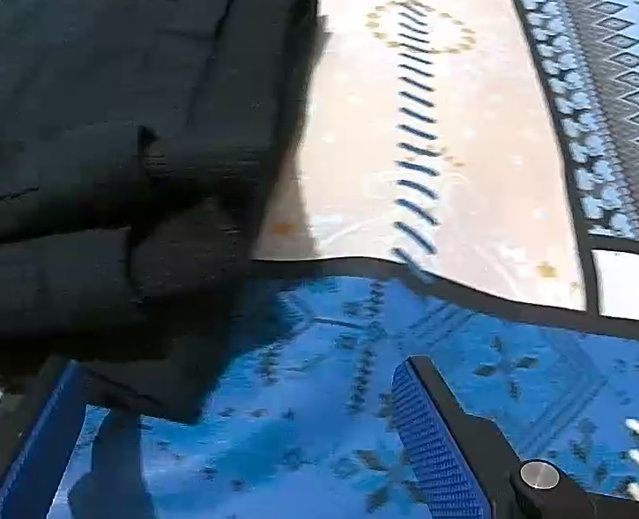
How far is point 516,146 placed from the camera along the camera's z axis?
0.657 feet

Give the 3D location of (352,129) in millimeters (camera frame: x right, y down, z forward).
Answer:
(13, -48, 197)

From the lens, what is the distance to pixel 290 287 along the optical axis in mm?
155

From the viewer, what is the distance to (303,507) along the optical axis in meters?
0.117

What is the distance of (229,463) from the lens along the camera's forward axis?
4.77 inches

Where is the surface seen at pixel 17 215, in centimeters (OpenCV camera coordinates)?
(-7.7, -1.1, 12.4)

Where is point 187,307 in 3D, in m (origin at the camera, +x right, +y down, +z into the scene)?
(-0.034, 0.013, 0.139)

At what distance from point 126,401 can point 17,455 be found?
0.053 meters

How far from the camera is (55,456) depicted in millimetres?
87

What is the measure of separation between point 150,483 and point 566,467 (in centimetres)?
11.0

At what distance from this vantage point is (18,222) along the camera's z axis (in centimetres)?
12.5

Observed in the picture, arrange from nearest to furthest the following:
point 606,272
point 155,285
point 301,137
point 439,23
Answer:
point 155,285, point 606,272, point 301,137, point 439,23

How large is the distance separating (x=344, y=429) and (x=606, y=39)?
9.90 inches

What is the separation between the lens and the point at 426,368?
10.9cm

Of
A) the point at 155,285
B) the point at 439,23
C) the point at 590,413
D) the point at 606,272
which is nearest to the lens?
the point at 155,285

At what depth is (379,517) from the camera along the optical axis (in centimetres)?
11.6

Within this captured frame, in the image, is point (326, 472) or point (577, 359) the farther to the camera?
point (577, 359)

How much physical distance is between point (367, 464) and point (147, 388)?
57mm

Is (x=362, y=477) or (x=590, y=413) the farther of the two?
(x=590, y=413)

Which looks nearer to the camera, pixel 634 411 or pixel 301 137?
pixel 634 411

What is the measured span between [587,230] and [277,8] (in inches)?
5.80

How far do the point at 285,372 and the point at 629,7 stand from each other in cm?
28.4

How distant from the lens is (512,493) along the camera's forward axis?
7.6 centimetres
